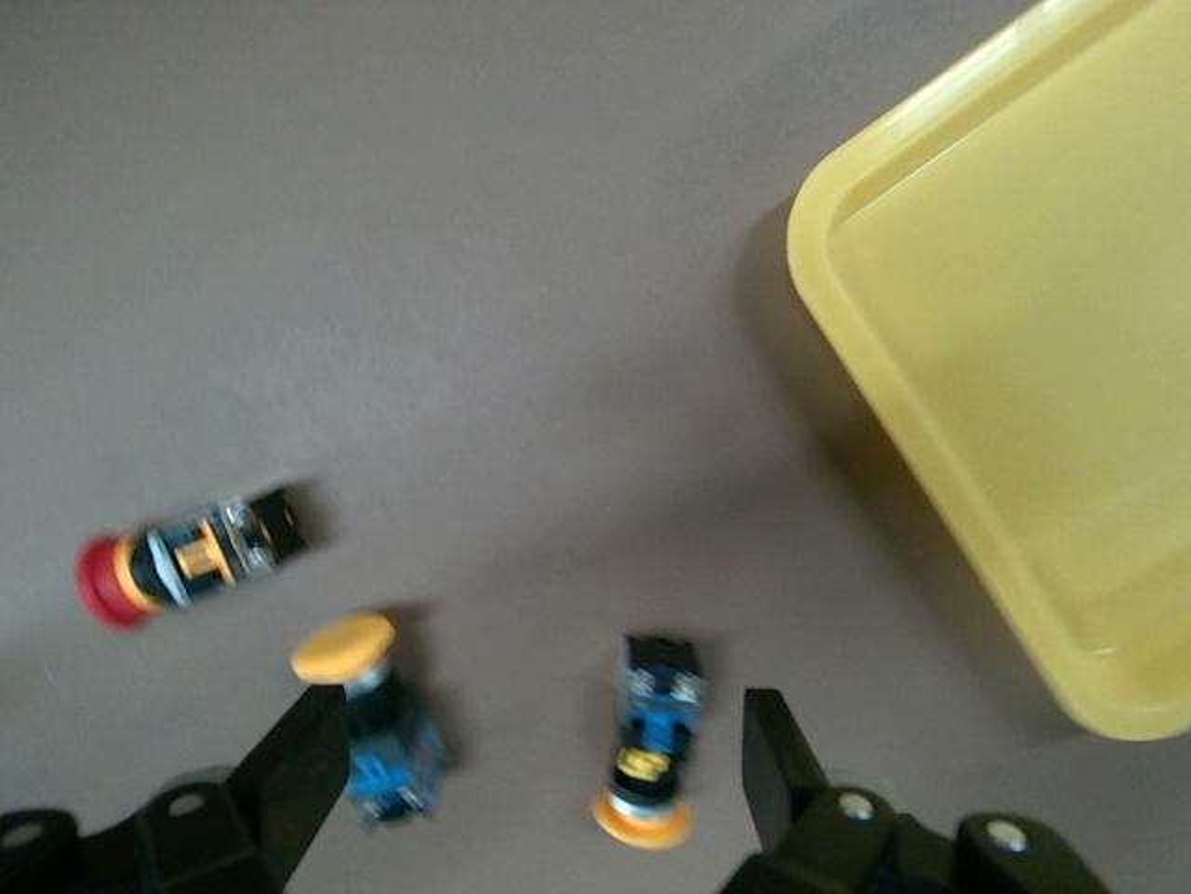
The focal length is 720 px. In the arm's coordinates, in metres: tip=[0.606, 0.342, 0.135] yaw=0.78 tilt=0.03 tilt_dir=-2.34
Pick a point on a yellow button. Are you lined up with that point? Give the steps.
Yellow button: pixel (332, 656)
Going straight down, the gripper lands at: (581, 553)
Error right in the picture ≈ -0.095 m
Error up in the picture ≈ -0.032 m
Picture right, in the arm's axes = (cos(yaw), sin(yaw)) = (cos(0.78), sin(0.78)) = (0.711, 0.703)
Picture up, in the arm's axes = (-sin(yaw), cos(yaw)) = (-0.703, 0.711)
Move = error right · picture right + error up · picture up = -0.095 · (0.711, 0.703) + (-0.032) · (-0.703, 0.711) = (-0.045, -0.090) m
Goal = tip + move = (0.606, 0.342) + (-0.045, -0.090) = (0.561, 0.252) m
Length of the move = √((-0.045)² + (-0.090)²) = 0.101 m
Lined up (within 0.02 m)? 0.101 ≥ 0.02, so no
